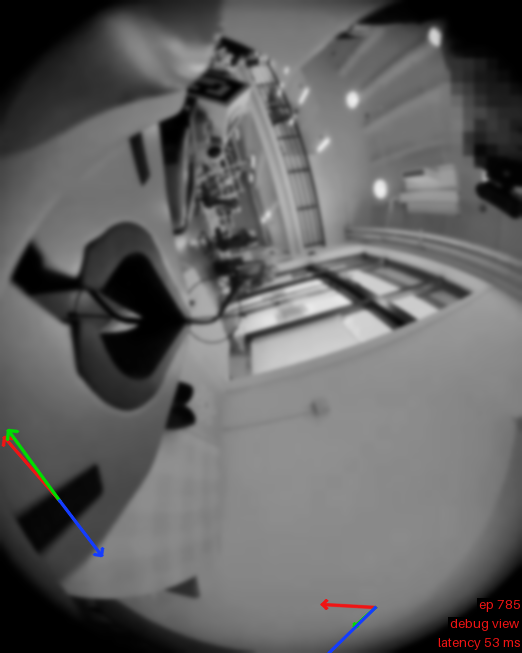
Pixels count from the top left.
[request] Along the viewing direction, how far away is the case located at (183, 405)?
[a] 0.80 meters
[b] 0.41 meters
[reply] b
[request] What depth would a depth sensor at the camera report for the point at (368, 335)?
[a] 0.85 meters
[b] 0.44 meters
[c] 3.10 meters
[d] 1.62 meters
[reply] d
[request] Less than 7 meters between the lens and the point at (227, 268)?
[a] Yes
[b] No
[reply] a
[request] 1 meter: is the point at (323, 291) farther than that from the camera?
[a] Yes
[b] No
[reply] a
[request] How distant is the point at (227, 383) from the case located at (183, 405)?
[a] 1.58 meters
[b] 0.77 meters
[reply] b
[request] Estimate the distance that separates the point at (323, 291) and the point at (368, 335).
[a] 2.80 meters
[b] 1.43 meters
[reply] b
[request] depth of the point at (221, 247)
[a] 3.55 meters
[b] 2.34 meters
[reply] a
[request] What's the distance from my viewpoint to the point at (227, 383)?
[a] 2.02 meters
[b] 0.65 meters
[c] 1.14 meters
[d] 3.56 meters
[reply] c
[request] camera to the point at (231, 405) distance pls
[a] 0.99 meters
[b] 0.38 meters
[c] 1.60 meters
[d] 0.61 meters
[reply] a
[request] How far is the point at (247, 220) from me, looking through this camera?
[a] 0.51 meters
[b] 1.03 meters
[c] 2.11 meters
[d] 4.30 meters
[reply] d
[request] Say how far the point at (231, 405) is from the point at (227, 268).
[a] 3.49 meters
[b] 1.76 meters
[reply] a
